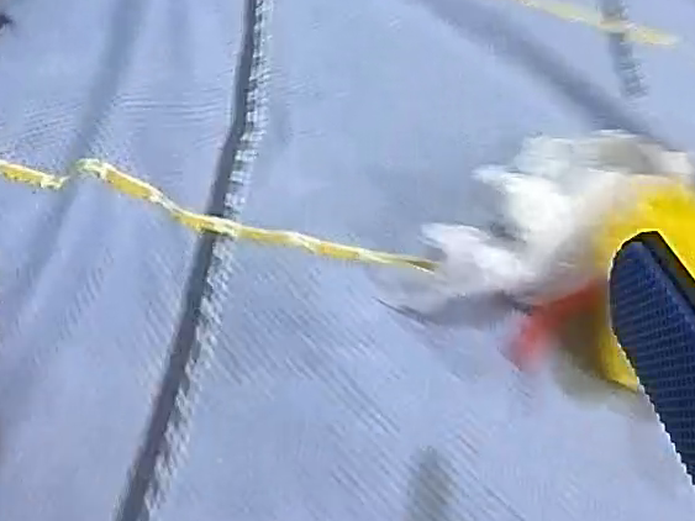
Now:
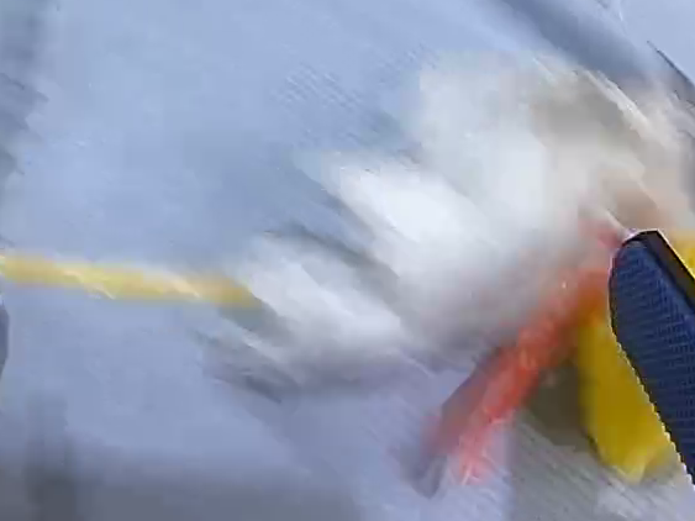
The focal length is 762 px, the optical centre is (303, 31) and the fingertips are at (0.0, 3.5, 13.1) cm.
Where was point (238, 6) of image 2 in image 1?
[394, 86]
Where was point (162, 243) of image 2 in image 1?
[353, 229]
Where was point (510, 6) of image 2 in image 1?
[577, 103]
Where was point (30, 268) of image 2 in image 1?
[265, 234]
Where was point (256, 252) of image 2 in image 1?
[416, 238]
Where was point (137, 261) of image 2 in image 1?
[337, 237]
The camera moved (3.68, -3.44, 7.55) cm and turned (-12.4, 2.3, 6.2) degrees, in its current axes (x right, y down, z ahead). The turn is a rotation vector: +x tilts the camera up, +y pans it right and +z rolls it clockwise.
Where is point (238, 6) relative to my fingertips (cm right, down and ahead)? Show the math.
Same point in image 1: (394, 86)
Lens distortion: small
Without the rotation = (394, 86) rotated by (12.4, -2.3, -6.2) degrees = (360, -88)
Shift in x = 360 − 238 = 122 px
Pixels from centre = 360 − 303 = 57 px
Depth = (focal length × move right − pixels from centre × move ahead) / shift = (762 × 3.68 − 57 × 7.55) / 122 = (2804.16 − 430.35) / 122 = 2373.81 / 122 = 19.5 cm
Right of the camera = (x − centre x) × depth / focal length = (238 − 303) × 19.5 / 762 = -1.7 cm
Down from the camera = (y − centre y) × depth / focal length = (6 − 31) × 19.5 / 762 = -0.6 cm
From the fingertips = (right, down, depth) − fingertips = (-1.7, -0.6, 19.5) − (0.0, 3.5, 13.1) = (-1.7, -4.1, 6.4) cm
Is that point where the fingertips would close? no
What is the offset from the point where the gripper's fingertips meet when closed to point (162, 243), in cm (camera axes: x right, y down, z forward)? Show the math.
Same point in image 1: (353, 229)
Lens distortion: small
Without the rotation = (353, 229) rotated by (12.4, -2.3, -6.2) degrees = (333, 55)
Shift in y = 55 − 243 = -188 px
Pixels from centre = 55 − 31 = 24 px
Depth = (focal length × move down − pixels from centre × move ahead) / shift = (762 × (-3.44) − 24 × 7.55) / (-188) = (-2621.28 − 181.2) / (-188) = -2802.48 / (-188) = 14.9 cm
Right of the camera ≈ -2.9 cm
Down from the camera ≈ 4.3 cm
From the fingertips = (right, down, depth) − fingertips = (-2.9, 4.3, 14.9) − (0.0, 3.5, 13.1) = (-2.9, 0.8, 1.8) cm
Is that point where the fingertips would close? no
